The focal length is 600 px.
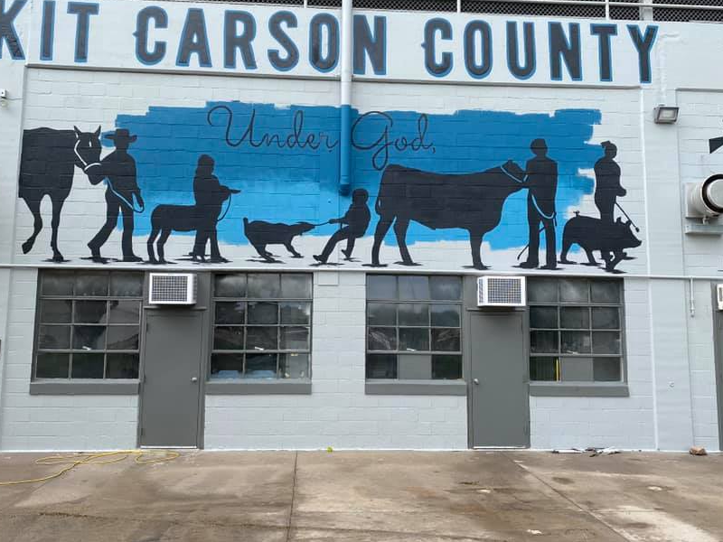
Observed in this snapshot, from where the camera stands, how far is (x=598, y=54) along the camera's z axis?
974 cm

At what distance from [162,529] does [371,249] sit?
4932mm

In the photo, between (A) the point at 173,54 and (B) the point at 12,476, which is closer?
(B) the point at 12,476

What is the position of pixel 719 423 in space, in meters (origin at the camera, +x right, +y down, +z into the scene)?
(5.43, 2.31, 9.32)

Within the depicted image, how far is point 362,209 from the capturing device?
9224 mm

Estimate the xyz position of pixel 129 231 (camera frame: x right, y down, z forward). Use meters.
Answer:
(-3.46, -0.59, 8.94)

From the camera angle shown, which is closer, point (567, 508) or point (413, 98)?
point (567, 508)

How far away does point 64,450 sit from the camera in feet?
28.2

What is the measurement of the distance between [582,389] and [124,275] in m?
7.10

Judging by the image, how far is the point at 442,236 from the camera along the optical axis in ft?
30.5

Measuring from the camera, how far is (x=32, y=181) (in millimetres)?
8902

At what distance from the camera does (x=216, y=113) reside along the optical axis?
9.22m

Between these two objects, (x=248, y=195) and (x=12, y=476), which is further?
(x=248, y=195)

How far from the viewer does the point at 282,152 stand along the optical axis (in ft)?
30.3

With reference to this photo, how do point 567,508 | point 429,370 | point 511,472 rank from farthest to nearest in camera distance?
point 429,370
point 511,472
point 567,508

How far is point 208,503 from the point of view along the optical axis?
634cm

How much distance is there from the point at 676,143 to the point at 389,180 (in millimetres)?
4644

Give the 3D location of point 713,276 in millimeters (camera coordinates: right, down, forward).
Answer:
(5495, 89, 9559)

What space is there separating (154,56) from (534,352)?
24.3 ft

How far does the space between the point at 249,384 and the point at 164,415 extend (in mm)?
1293

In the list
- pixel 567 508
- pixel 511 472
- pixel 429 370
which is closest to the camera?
pixel 567 508

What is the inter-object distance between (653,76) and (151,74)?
7978mm

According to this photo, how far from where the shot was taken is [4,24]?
29.7 feet
